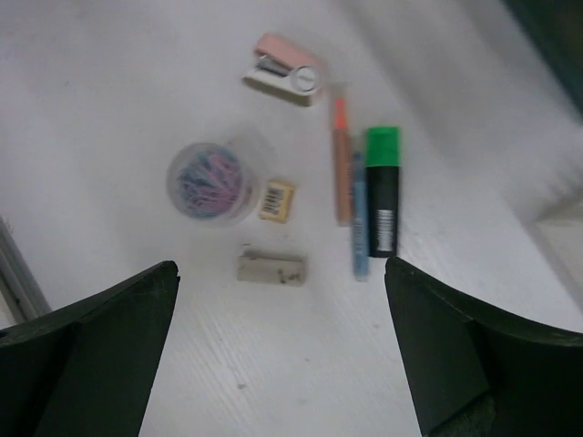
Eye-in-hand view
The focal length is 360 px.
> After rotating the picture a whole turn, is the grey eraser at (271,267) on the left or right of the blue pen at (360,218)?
left
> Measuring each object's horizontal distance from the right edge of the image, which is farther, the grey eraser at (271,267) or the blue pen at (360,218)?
the grey eraser
